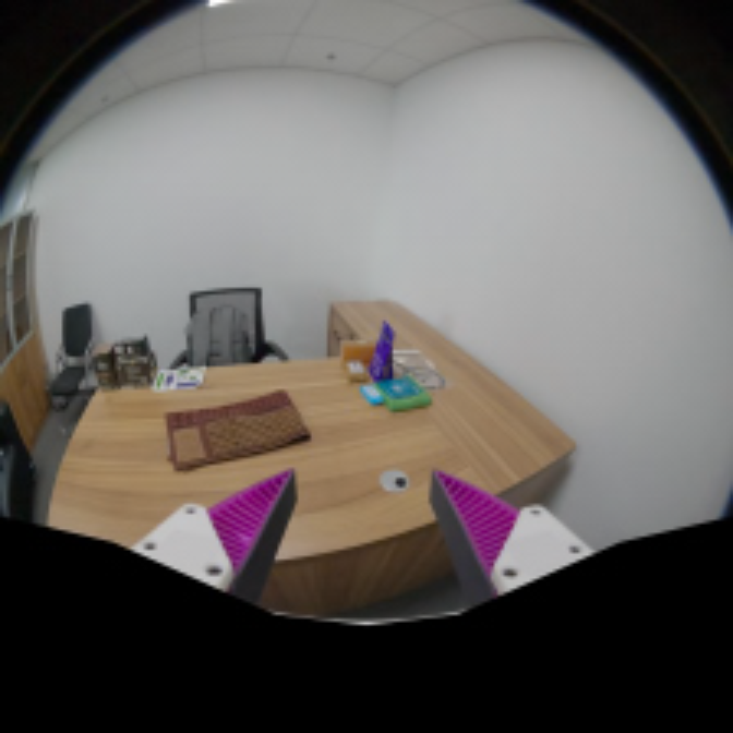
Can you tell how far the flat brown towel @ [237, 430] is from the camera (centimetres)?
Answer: The flat brown towel @ [237, 430] sits about 64.4 cm away.
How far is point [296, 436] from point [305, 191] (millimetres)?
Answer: They're about 1755 mm apart.
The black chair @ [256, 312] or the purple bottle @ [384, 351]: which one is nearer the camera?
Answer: That would be the purple bottle.
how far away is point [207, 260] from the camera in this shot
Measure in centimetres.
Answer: Estimated at 164.7 cm.
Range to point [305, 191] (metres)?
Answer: Roughly 1.704 m.
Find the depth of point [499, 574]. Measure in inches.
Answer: Close to 2.4 in.
